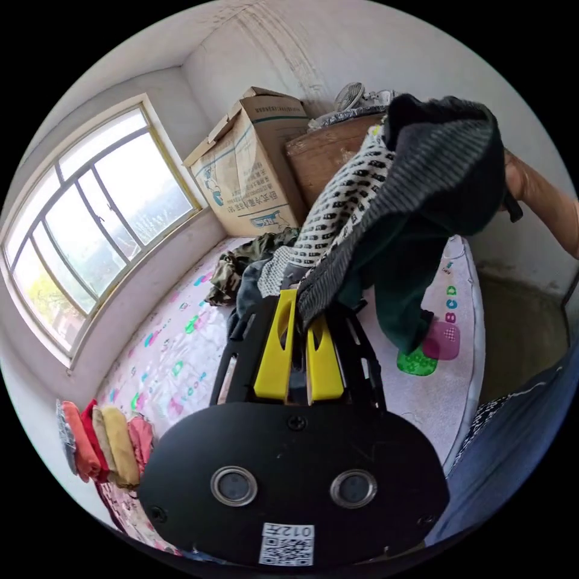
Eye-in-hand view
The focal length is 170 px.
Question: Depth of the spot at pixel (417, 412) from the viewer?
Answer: 289 mm

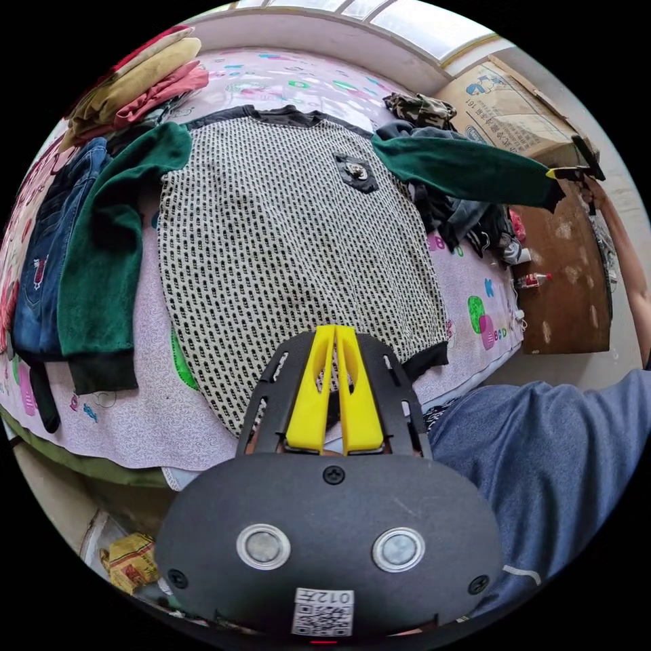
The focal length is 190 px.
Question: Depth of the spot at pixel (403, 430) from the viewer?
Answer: 64 mm

